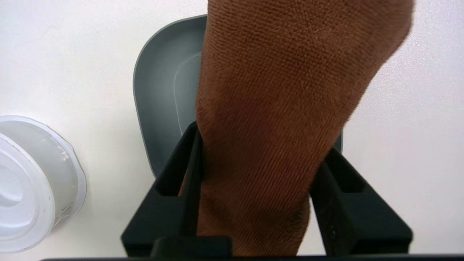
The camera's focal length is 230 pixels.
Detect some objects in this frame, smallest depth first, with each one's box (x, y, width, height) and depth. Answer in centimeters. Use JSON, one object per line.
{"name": "gray plastic tray", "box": [133, 15, 74, 161], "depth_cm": 16.8}
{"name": "clear plastic container", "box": [0, 116, 86, 136], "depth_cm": 17.2}

